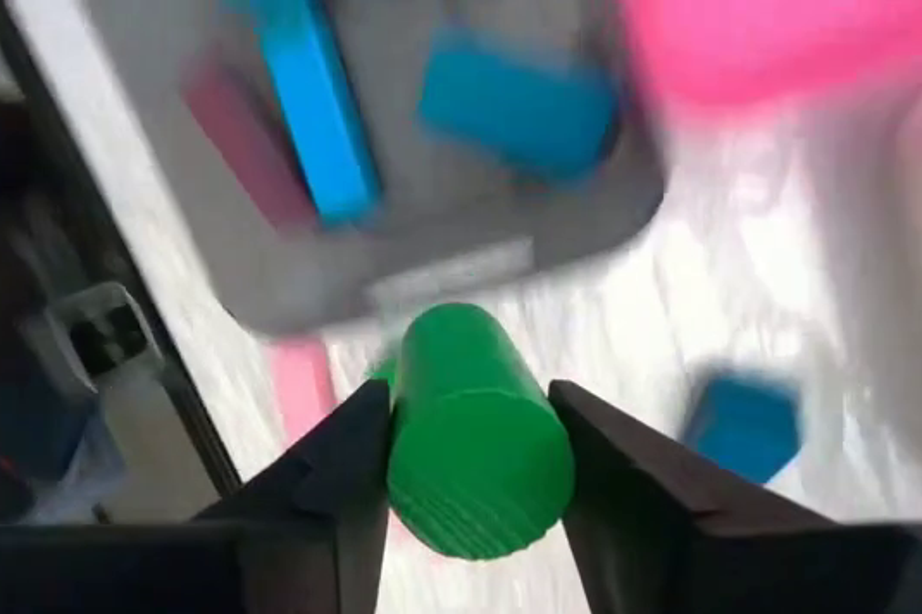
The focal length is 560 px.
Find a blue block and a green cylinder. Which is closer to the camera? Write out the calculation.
Blue block: pixel (516, 104), depth ≈ 17.3 cm
Green cylinder: pixel (481, 480), depth ≈ 8.1 cm
Compare the depths: 8.1 < 17.3
Closer to the camera: green cylinder
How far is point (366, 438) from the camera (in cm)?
8.0
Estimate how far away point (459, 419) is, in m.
0.079
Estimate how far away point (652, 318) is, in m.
0.216
